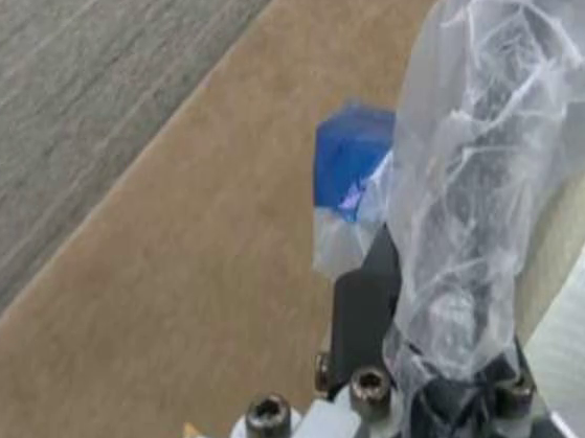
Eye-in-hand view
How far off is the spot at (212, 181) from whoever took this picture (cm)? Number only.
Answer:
56.6
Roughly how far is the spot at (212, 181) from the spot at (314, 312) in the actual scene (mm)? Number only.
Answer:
157
